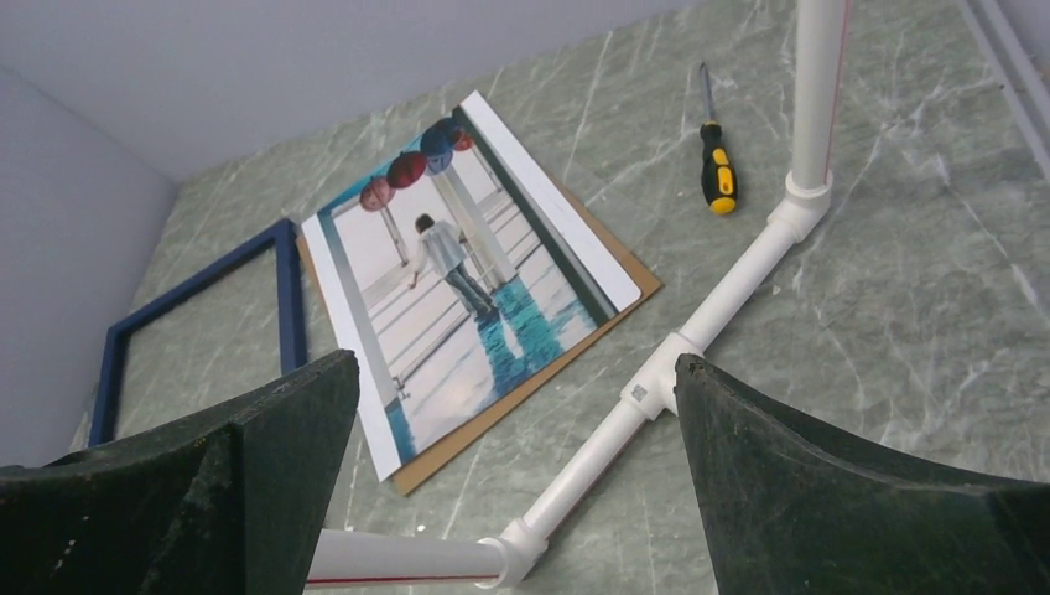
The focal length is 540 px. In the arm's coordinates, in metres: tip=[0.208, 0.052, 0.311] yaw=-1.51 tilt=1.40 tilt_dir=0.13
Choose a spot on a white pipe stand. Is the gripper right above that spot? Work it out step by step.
White pipe stand: at (646, 396)
Going straight down, the gripper lands at: (698, 507)
Offset right in the picture ≈ -0.022 m
Offset up in the picture ≈ 0.078 m
Picture right, in the arm's axes = (cos(yaw), sin(yaw)) = (cos(-1.51), sin(-1.51)) = (0.061, -0.998)
Picture up, in the arm's axes = (-sin(yaw), cos(yaw)) = (0.998, 0.061)
Move = offset right × picture right + offset up × picture up = -0.022 × (0.061, -0.998) + 0.078 × (0.998, 0.061) = (0.077, 0.027) m
New position = tip + move = (0.208, 0.052) + (0.077, 0.027) = (0.285, 0.079) m
Distance to move = √(0.077² + 0.027²) = 0.082 m
Lined up (within 0.02 m)? 0.082 ≥ 0.02, so no
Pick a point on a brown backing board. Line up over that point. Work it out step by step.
Brown backing board: at (431, 459)
Going straight down, the gripper lands at: (698, 507)
Offset right in the picture ≈ -0.231 m
Offset up in the picture ≈ 0.054 m
Picture right, in the arm's axes = (cos(yaw), sin(yaw)) = (cos(-1.51), sin(-1.51)) = (0.061, -0.998)
Picture up, in the arm's axes = (-sin(yaw), cos(yaw)) = (0.998, 0.061)
Move = offset right × picture right + offset up × picture up = -0.231 × (0.061, -0.998) + 0.054 × (0.998, 0.061) = (0.040, 0.234) m
New position = tip + move = (0.208, 0.052) + (0.040, 0.234) = (0.248, 0.286) m
Distance to move = √(0.040² + 0.234²) = 0.237 m
Lined up already (within 0.02 m)? 0.237 ≥ 0.02, so no
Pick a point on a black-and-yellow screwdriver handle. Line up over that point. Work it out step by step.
Black-and-yellow screwdriver handle: at (720, 172)
Going straight down, the gripper lands at: (698, 507)
Offset right in the picture ≈ 0.064 m
Offset up in the picture ≈ 0.272 m
Picture right, in the arm's axes = (cos(yaw), sin(yaw)) = (cos(-1.51), sin(-1.51)) = (0.061, -0.998)
Picture up, in the arm's axes = (-sin(yaw), cos(yaw)) = (0.998, 0.061)
Move = offset right × picture right + offset up × picture up = 0.064 × (0.061, -0.998) + 0.272 × (0.998, 0.061) = (0.275, -0.047) m
New position = tip + move = (0.208, 0.052) + (0.275, -0.047) = (0.483, 0.005) m
Distance to move = √(0.275² + (-0.047)²) = 0.279 m
Lined up already (within 0.02 m)? 0.279 ≥ 0.02, so no
